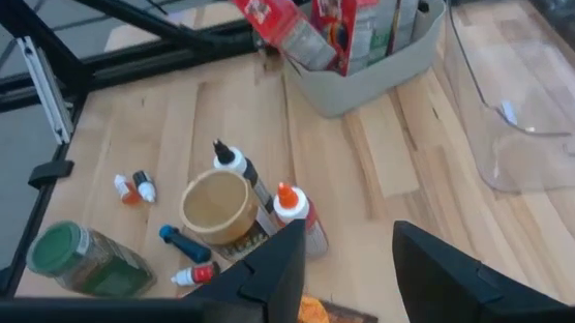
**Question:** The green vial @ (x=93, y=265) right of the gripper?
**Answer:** nope

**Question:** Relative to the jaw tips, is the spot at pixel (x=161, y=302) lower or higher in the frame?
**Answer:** lower

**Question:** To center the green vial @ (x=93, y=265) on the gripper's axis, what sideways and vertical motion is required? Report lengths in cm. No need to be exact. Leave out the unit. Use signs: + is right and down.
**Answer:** (-21, 12)

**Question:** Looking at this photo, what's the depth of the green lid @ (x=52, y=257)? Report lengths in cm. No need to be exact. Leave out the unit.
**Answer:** 27

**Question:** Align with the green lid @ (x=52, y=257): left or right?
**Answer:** left

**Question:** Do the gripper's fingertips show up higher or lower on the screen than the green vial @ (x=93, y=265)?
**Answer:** higher

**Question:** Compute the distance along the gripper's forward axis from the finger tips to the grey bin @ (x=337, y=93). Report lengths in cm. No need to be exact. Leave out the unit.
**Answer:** 34

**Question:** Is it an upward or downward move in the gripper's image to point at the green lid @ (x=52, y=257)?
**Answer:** down

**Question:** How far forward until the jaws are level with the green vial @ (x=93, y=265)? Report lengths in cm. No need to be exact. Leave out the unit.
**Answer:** 14

